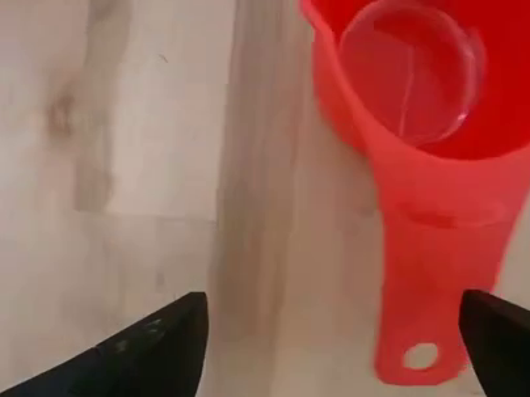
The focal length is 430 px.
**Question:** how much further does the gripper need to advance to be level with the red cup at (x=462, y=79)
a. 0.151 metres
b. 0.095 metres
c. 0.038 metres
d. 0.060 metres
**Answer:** c. 0.038 metres

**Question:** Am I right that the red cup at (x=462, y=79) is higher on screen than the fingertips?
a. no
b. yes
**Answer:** b. yes

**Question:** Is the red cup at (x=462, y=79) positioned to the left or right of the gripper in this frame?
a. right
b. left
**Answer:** a. right

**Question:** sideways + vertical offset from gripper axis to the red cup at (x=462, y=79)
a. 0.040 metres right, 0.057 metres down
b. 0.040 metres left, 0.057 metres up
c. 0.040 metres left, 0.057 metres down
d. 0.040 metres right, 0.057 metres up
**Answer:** d. 0.040 metres right, 0.057 metres up

